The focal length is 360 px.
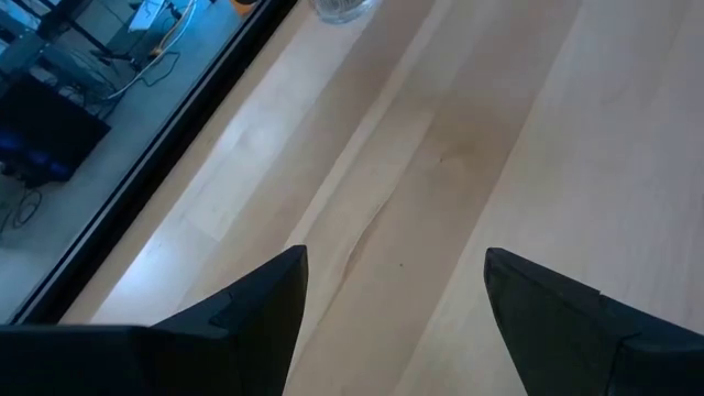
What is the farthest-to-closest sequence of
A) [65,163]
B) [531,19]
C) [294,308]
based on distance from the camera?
[65,163], [531,19], [294,308]

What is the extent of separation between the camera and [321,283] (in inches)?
7.35

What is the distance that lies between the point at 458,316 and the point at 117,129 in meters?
2.706

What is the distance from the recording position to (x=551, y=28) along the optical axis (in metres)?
0.203

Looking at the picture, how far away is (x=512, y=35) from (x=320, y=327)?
200 mm

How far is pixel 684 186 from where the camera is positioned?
0.462 ft

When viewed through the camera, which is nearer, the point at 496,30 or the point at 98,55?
the point at 496,30

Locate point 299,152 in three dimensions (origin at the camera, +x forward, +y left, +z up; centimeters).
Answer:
(23.9, 3.7, 3.3)

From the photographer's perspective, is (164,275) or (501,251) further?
(164,275)

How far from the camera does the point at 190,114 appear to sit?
29.3cm

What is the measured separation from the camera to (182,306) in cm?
21.8

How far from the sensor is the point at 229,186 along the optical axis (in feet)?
0.828

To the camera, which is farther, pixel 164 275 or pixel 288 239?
pixel 164 275

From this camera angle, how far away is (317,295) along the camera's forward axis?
18.4 centimetres

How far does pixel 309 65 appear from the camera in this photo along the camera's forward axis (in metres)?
0.281

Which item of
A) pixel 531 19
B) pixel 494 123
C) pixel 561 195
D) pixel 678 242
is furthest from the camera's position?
pixel 531 19

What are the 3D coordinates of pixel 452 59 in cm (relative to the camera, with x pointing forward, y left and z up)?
(22.2, -6.1, 8.9)

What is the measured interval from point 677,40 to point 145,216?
0.348m

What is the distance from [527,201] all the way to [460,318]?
6.2 cm

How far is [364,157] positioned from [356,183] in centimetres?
1.7

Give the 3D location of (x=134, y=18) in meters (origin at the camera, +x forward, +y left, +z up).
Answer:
(2.584, 1.618, 1.348)

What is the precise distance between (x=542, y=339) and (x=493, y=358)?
7.2cm

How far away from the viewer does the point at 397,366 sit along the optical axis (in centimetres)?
15.3
